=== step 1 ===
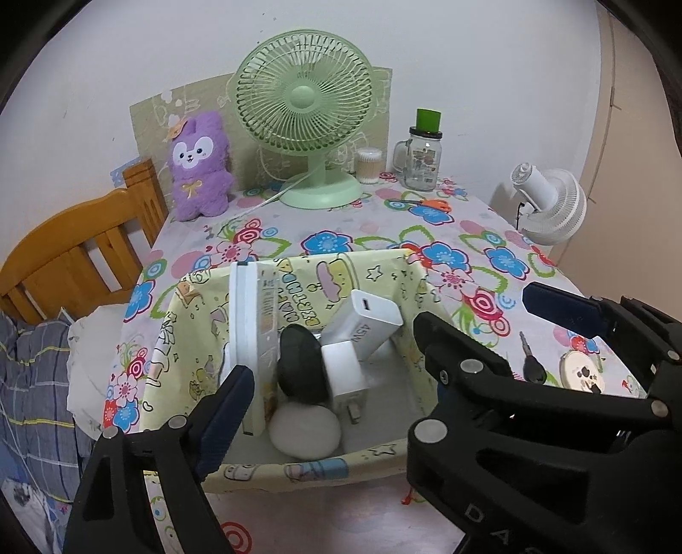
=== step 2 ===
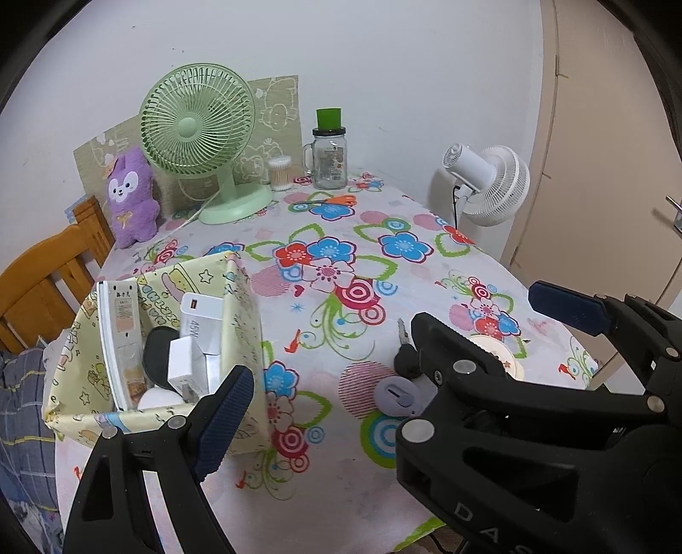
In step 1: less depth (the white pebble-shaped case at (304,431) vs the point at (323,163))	The white pebble-shaped case at (304,431).
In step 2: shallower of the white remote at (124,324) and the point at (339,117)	The white remote at (124,324).
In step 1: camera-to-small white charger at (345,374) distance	187 millimeters.
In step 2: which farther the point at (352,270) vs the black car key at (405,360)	The point at (352,270).
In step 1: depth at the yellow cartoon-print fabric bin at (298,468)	96 millimeters.
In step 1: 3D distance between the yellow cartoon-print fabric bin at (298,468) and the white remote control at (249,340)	86 millimeters.
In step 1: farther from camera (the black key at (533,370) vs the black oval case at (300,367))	The black key.
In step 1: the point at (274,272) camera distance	185 millimeters.
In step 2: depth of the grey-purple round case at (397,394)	214 millimeters.
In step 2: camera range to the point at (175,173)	363 millimeters.
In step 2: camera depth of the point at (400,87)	552 millimeters.
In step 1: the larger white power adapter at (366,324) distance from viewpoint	198 millimeters.
